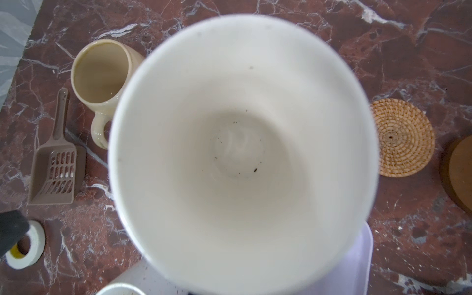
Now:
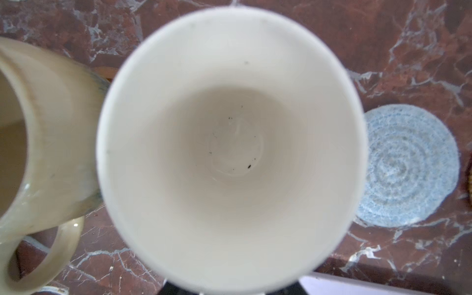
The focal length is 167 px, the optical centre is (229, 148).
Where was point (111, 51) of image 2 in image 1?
hidden
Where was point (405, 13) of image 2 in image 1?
hidden
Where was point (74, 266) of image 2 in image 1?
hidden
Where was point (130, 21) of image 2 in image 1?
hidden
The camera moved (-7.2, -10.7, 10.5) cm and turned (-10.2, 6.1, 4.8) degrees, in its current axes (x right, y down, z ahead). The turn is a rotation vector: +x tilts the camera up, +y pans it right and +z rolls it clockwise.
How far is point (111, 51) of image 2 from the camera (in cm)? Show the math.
Same point in image 1: hidden, so can't triangulate
Depth ≈ 16.3 cm
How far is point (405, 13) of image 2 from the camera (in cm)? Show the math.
Same point in image 1: hidden, so can't triangulate
Depth ≈ 15.1 cm
